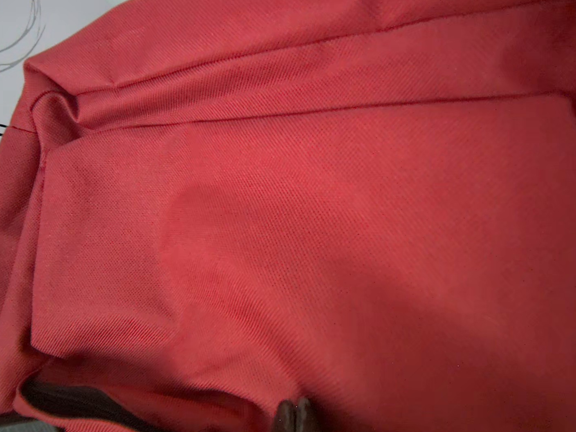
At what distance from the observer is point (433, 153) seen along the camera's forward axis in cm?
8.4

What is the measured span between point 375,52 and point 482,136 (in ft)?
0.140

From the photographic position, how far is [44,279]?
15.1 centimetres

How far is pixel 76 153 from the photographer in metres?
0.153

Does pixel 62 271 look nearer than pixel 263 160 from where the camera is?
No

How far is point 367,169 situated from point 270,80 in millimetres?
52

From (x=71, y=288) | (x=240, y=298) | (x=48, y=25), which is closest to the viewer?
(x=240, y=298)

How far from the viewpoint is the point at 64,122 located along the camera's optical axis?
0.519ft

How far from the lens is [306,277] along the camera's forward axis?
0.095m

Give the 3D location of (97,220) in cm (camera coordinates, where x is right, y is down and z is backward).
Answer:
(-9.7, 0.2, -14.3)

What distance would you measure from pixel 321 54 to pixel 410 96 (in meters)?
0.035

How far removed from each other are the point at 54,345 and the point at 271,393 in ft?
0.406

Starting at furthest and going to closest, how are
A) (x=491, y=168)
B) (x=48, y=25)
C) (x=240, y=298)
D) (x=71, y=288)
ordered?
(x=48, y=25) → (x=71, y=288) → (x=240, y=298) → (x=491, y=168)

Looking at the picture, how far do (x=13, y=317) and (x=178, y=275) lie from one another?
4.61 inches

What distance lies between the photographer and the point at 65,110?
0.156 meters

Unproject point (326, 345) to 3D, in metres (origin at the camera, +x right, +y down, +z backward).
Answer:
(0.013, 0.039, -0.089)

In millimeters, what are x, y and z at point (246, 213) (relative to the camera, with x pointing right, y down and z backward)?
(-16, -1, -109)

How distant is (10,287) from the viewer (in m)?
0.164

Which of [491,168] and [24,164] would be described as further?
[24,164]

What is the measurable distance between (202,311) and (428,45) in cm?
12.1

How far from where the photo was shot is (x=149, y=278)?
12.7 centimetres

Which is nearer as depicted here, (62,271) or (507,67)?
(507,67)

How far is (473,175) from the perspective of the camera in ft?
0.262
